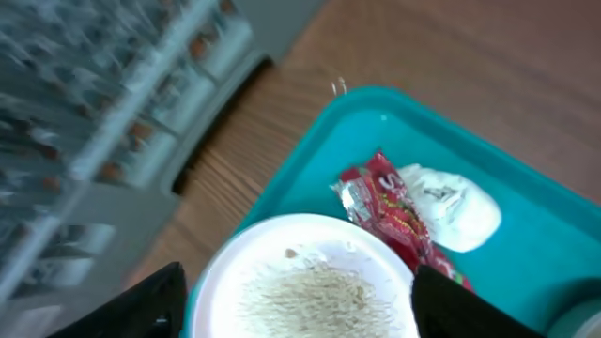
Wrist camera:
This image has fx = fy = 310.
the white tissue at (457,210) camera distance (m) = 0.199
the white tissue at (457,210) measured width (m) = 0.042
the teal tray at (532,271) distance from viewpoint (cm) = 21.5
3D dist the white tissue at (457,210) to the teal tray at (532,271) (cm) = 8.0
